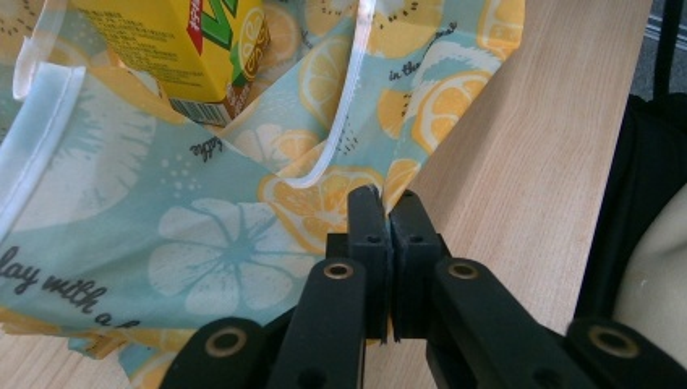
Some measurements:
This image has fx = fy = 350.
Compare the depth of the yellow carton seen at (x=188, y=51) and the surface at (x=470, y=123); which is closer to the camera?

the yellow carton seen at (x=188, y=51)

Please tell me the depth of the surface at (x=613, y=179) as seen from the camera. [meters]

approx. 0.228m

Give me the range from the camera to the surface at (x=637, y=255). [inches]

approx. 8.2in

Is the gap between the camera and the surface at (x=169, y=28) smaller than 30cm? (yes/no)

yes

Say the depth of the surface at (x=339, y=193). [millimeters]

approx. 130mm

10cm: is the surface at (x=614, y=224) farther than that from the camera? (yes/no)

yes

